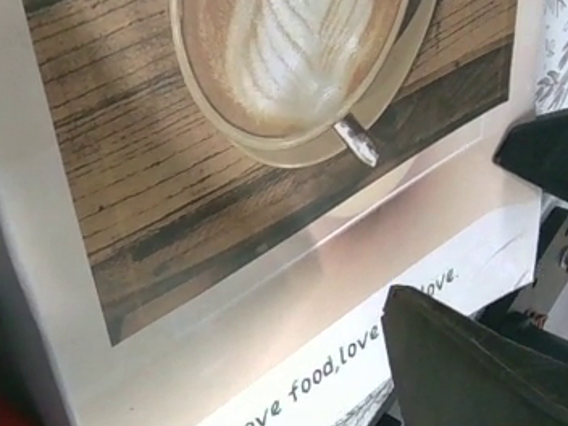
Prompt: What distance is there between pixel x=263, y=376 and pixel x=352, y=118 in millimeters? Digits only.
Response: 64

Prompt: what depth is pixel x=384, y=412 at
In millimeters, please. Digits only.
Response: 360

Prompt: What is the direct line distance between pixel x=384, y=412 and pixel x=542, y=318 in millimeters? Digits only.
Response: 152

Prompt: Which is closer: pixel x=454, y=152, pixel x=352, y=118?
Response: pixel x=352, y=118

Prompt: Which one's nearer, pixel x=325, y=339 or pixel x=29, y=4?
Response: pixel x=29, y=4

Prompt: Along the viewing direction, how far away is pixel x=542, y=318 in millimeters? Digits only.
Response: 458

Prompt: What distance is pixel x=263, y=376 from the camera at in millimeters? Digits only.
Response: 167

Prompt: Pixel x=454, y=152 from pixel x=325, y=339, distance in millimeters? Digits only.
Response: 62

